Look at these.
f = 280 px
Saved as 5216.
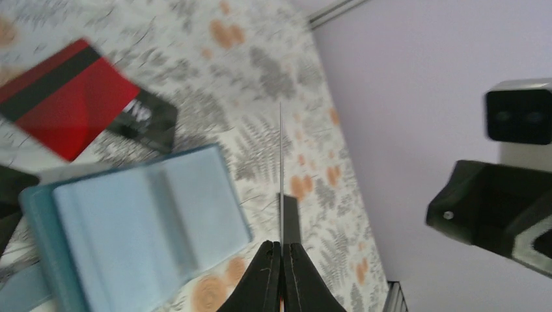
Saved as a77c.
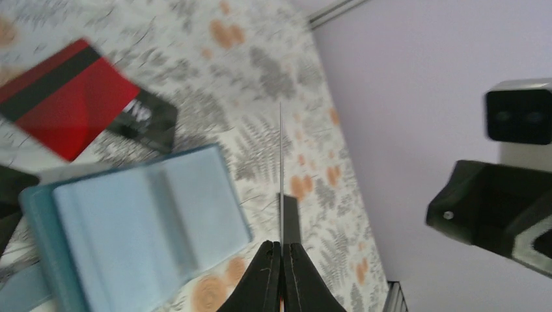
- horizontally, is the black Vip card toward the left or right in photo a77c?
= left
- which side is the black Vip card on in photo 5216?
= left
